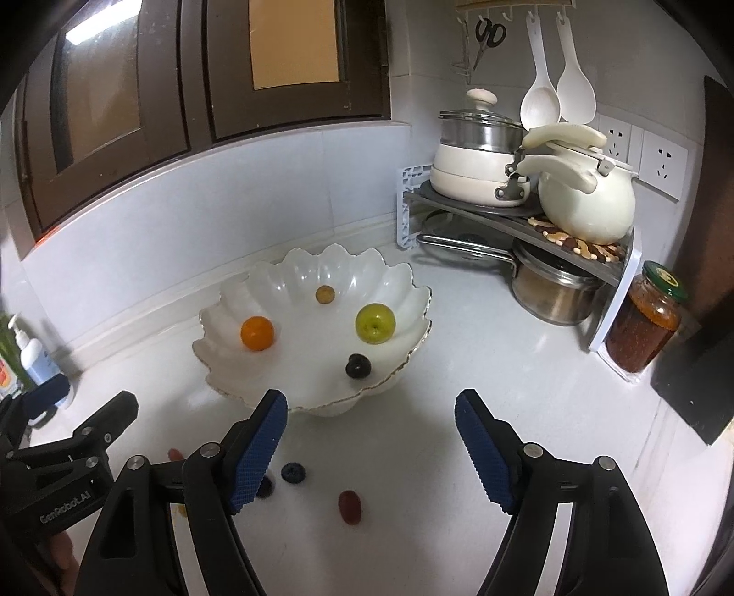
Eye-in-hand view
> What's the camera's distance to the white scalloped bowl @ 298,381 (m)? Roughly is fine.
0.31
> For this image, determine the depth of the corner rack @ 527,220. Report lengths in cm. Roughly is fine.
35
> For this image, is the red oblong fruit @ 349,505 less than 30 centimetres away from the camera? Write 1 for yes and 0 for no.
1
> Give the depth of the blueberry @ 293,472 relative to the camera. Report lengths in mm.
219
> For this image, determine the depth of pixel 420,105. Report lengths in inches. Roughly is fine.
17
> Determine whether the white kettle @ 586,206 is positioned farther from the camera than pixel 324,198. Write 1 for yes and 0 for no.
0
